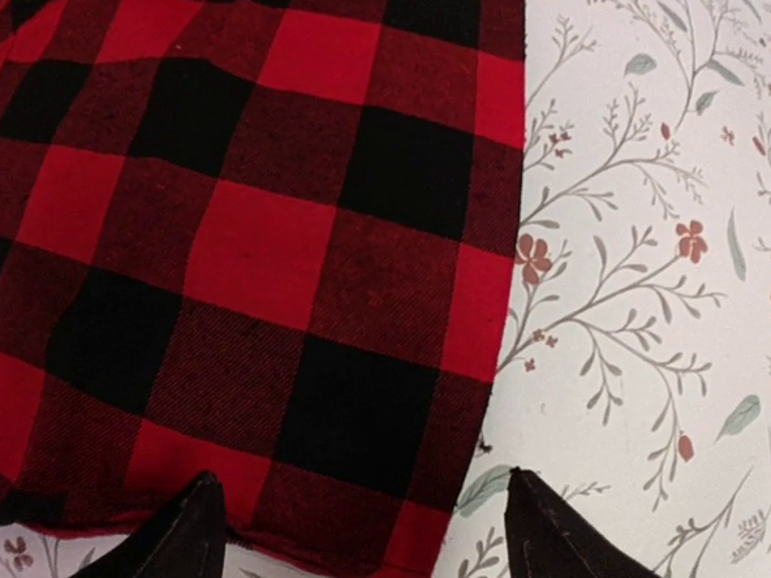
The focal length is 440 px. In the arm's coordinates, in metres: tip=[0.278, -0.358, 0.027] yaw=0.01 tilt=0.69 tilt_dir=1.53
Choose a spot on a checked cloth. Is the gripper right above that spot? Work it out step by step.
Checked cloth: at (236, 177)
Going straight down, the gripper lands at: (363, 476)
Error right in the image ≈ -0.039 m
Error up in the image ≈ 0.087 m
Image right, in the arm's axes = (cos(yaw), sin(yaw)) = (cos(0.01), sin(0.01)) = (1.000, 0.010)
Image up, in the arm's axes = (-sin(yaw), cos(yaw)) = (-0.010, 1.000)
Move = error right · image right + error up · image up = -0.039 · (1.000, 0.010) + 0.087 · (-0.010, 1.000) = (-0.040, 0.087) m
Goal = tip + move = (0.278, -0.358) + (-0.040, 0.087) = (0.238, -0.271) m
Distance to move = √((-0.040)² + 0.087²) = 0.096 m
Lined up (within 0.02 m)? 0.096 ≥ 0.02, so no
